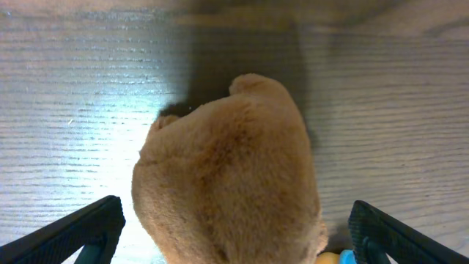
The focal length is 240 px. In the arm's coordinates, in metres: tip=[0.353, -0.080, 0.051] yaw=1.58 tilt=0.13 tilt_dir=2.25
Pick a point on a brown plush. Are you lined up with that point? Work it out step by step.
Brown plush: at (227, 205)
Where the gripper would land: (231, 218)
Gap right in the image: about -0.003 m
Gap up in the image: about 0.013 m
Image right, in the arm's axes = (cos(yaw), sin(yaw)) = (cos(1.58), sin(1.58)) = (-0.009, 1.000)
Image up, in the arm's axes = (-sin(yaw), cos(yaw)) = (-1.000, -0.009)
Move = gap right * image right + gap up * image up = -0.003 * (-0.009, 1.000) + 0.013 * (-1.000, -0.009) = (-0.013, -0.003) m
Target = tip + move = (0.353, -0.080) + (-0.013, -0.003) = (0.340, -0.083) m
Length of the move = sqrt((-0.013)^2 + (-0.003)^2) = 0.013 m
Lined up (within 0.02 m)? 0.013 < 0.02, so yes
